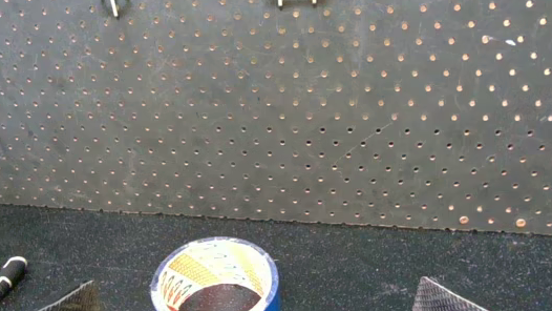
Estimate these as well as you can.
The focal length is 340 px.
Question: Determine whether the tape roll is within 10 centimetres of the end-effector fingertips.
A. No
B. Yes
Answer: A. No

